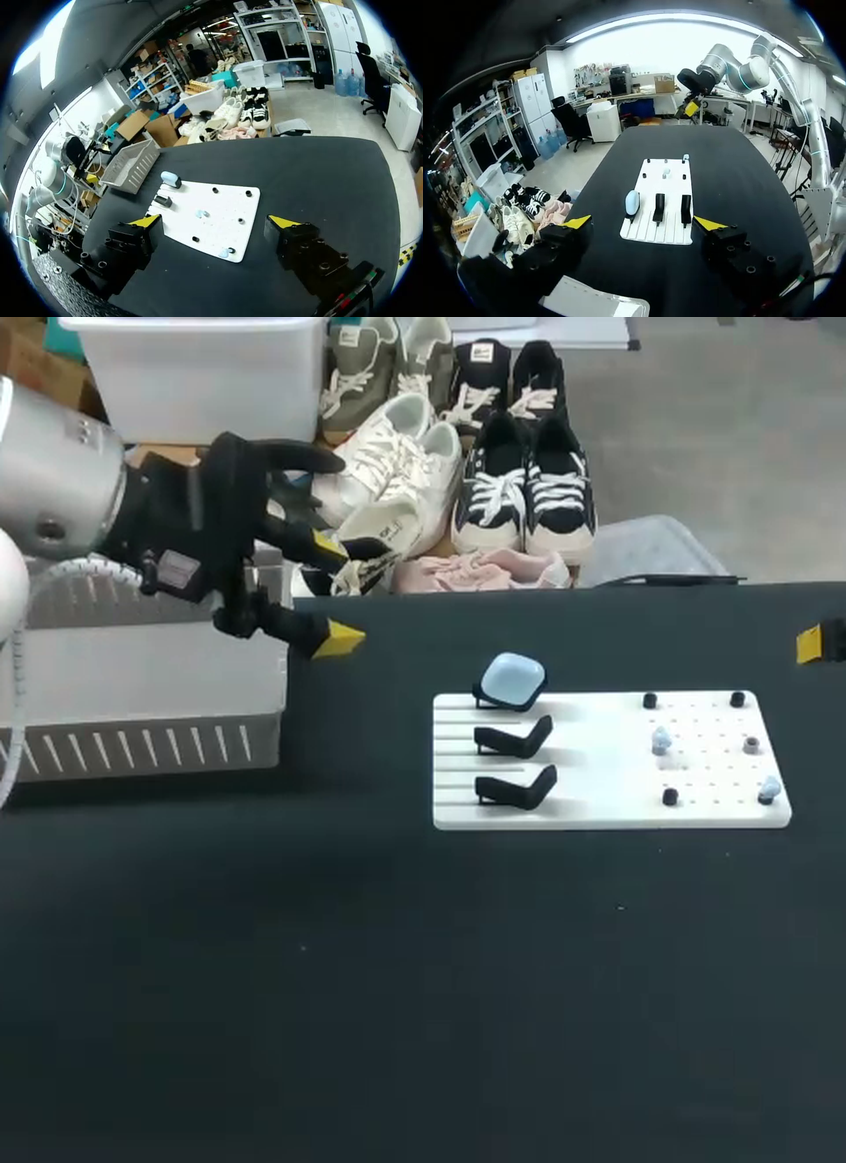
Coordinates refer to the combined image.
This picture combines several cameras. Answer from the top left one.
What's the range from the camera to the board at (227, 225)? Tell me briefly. 10.2 inches or so.
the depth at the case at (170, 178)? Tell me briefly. Around 13.7 inches.
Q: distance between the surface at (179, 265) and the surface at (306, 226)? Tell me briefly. Around 11.0 inches.
